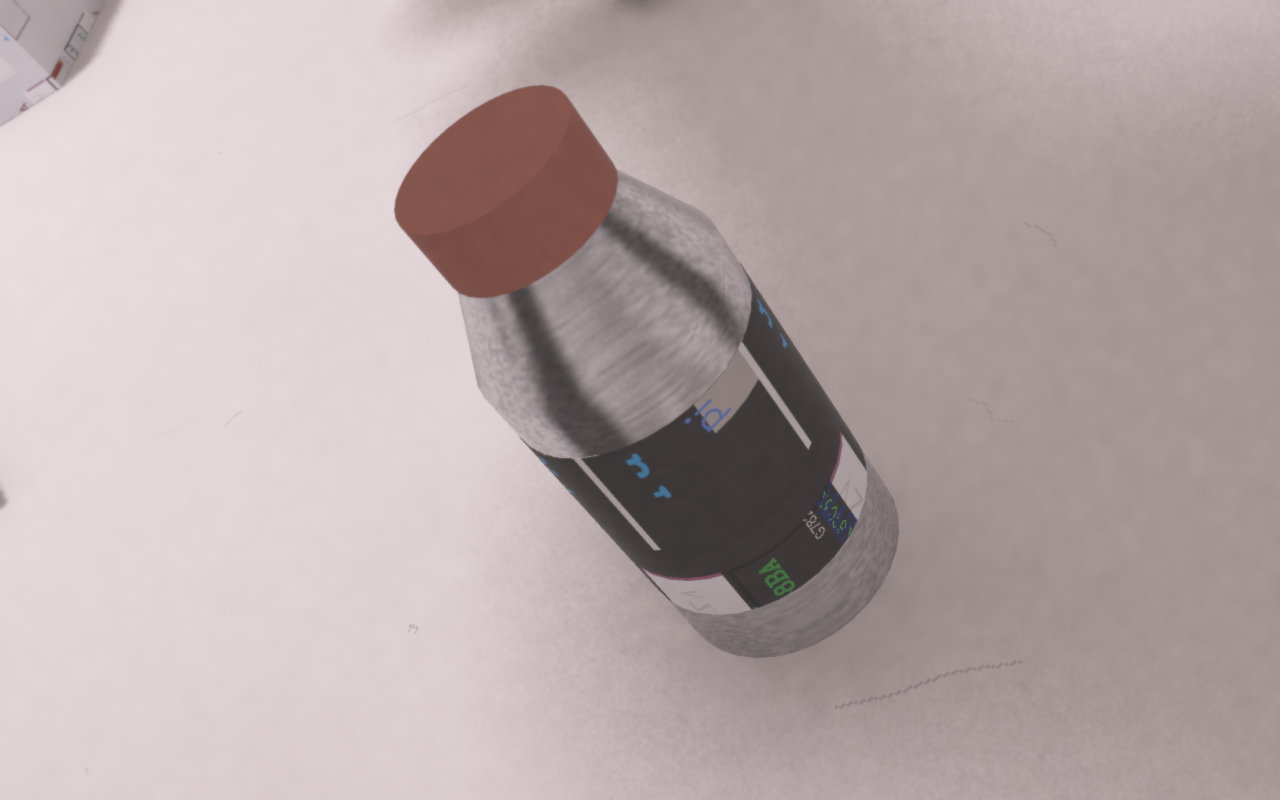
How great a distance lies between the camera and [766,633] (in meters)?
0.232

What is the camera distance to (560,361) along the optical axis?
19.1 cm

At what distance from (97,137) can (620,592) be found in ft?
1.570

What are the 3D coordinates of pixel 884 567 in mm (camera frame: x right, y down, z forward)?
(43, 29, 236)

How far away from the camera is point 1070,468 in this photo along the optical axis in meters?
0.231

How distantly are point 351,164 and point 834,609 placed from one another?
297mm

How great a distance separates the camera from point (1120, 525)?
0.219 m

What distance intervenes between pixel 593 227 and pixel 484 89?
0.281 m

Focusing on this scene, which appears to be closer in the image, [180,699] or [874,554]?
[874,554]

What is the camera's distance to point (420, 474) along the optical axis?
1.076 feet

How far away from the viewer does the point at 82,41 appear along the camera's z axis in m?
0.764

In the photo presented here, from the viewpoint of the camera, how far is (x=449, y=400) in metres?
0.342

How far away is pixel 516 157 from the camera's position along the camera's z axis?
184 millimetres

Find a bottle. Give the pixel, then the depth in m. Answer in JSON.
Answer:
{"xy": [650, 377], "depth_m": 0.192}

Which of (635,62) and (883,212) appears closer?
(883,212)

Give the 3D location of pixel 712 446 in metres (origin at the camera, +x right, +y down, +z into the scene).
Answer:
(0.011, 0.007, 0.203)

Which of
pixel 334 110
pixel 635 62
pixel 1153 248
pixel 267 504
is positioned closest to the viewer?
pixel 1153 248

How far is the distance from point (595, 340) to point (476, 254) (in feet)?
0.068
